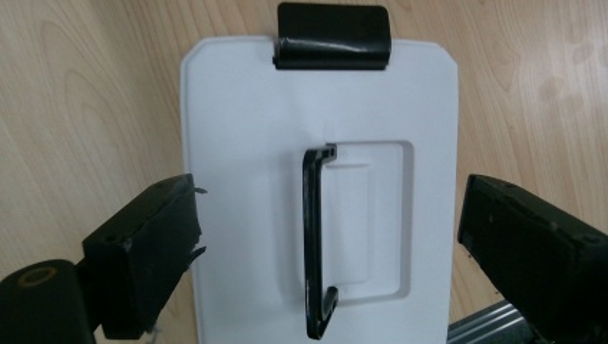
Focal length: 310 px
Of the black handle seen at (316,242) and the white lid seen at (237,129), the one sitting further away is the white lid.
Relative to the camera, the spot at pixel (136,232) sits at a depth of six centimetres.
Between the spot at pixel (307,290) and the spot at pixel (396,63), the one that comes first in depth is the spot at pixel (307,290).
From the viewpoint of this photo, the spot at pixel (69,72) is nineteen centimetres away.
